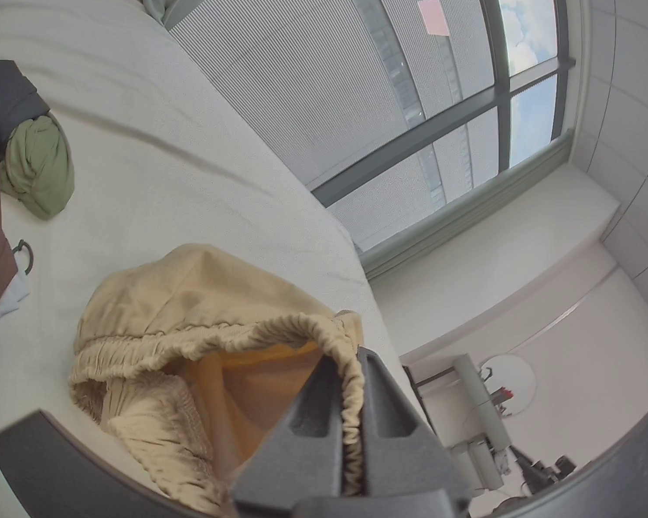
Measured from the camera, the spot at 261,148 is 0.96 m away.
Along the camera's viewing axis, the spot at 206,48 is 0.71 m out.
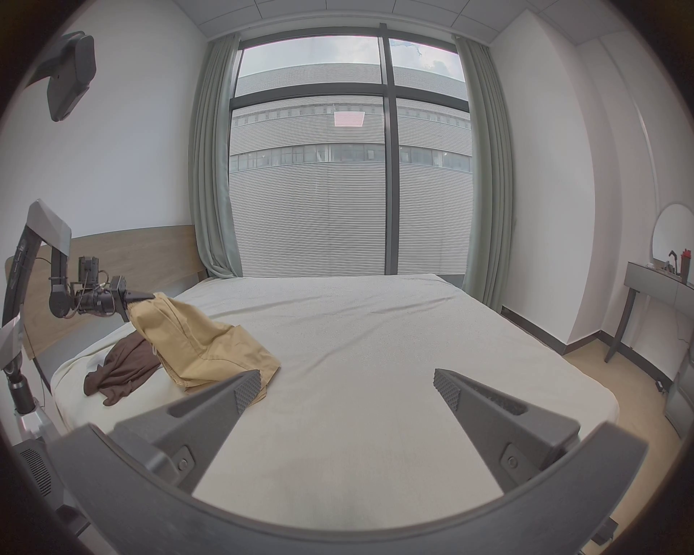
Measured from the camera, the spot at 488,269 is 1.40 m away.
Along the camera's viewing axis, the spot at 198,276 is 1.31 m out.
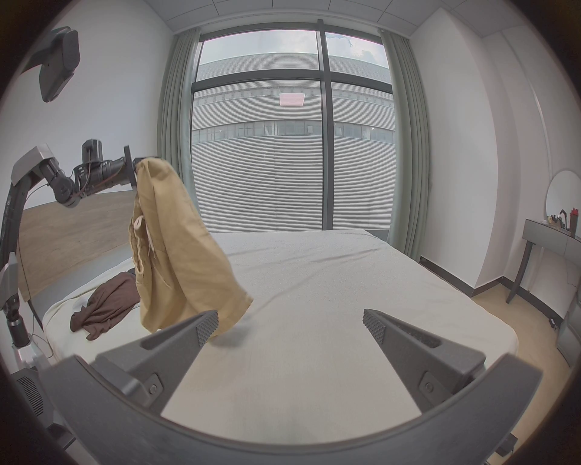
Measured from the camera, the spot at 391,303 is 0.48 m away.
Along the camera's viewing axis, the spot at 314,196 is 1.57 m out.
